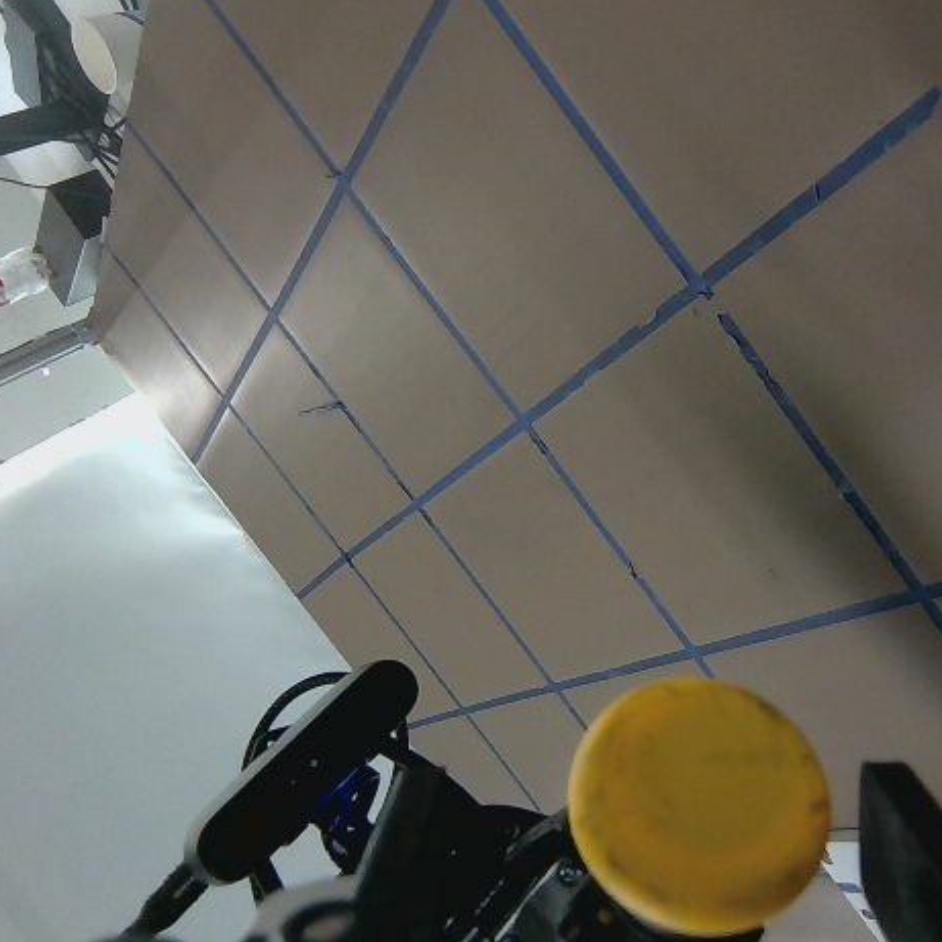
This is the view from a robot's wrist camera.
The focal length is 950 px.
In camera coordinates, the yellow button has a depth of 14.2 cm.
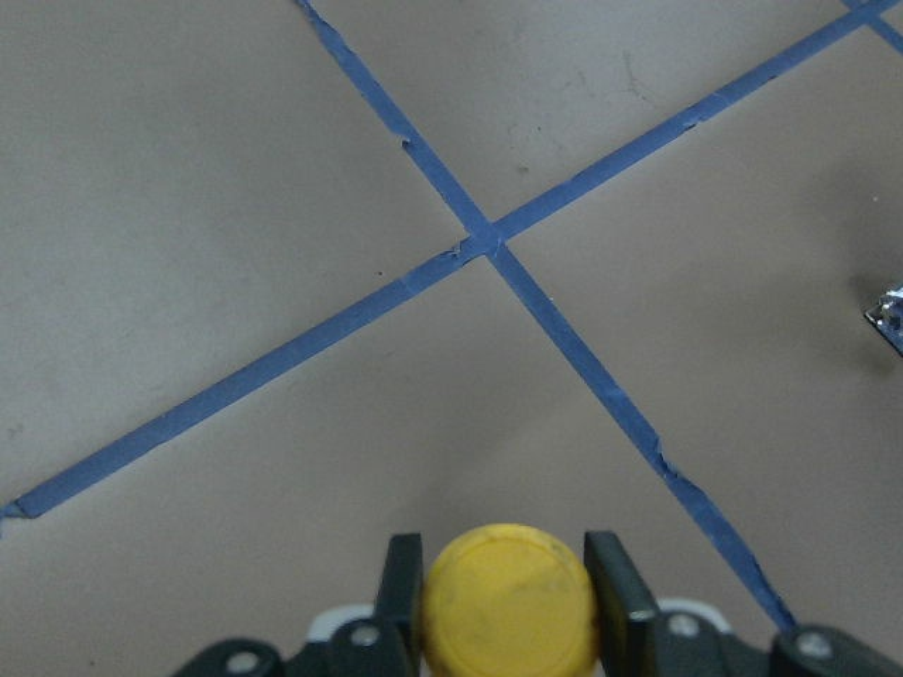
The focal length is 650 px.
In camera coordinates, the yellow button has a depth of 13.4 cm.
